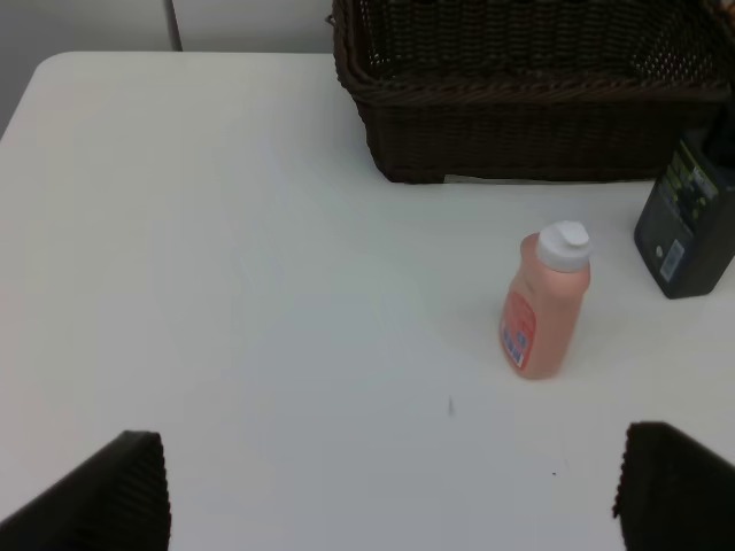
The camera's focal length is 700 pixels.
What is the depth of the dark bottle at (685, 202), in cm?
47.8
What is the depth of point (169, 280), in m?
0.489
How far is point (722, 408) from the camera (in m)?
0.430
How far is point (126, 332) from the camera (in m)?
0.460
